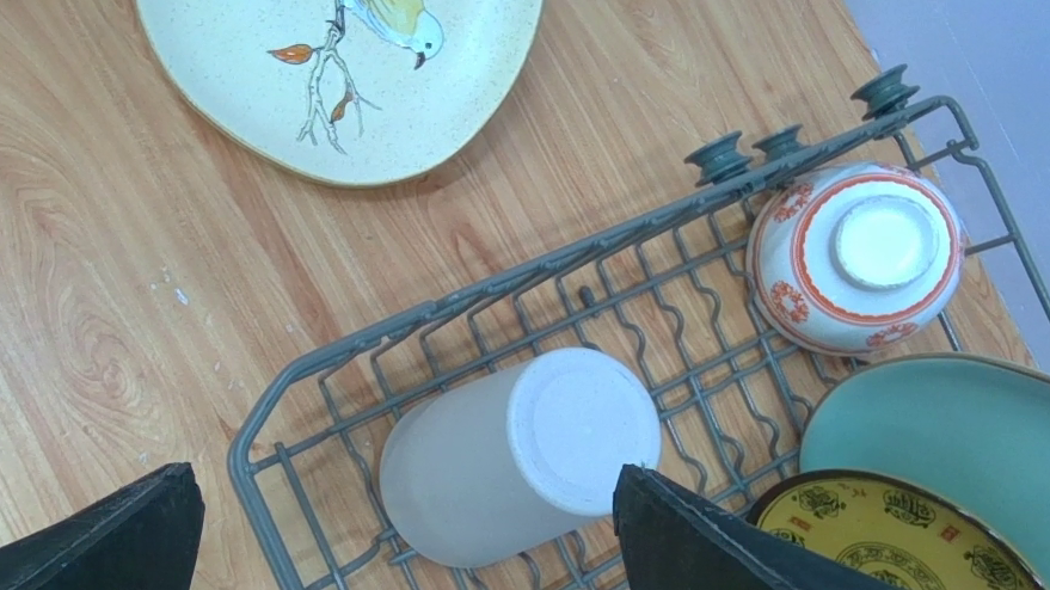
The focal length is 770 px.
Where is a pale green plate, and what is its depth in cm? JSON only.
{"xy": [962, 424], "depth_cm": 35.2}
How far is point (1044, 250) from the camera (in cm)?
49.1
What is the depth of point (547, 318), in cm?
42.6
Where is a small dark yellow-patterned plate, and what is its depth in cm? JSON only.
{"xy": [855, 516], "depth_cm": 37.8}
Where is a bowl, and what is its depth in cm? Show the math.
Position in the image: (855, 245)
Edge pixels: (854, 164), (854, 355)
Span in the image = 355 - 164 = 191 px
Actual span ~ 10.5 cm
Distance = focal length * actual span / span in the image = 770 * 10.5 / 191 = 42.3 cm
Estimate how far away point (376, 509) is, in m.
0.382
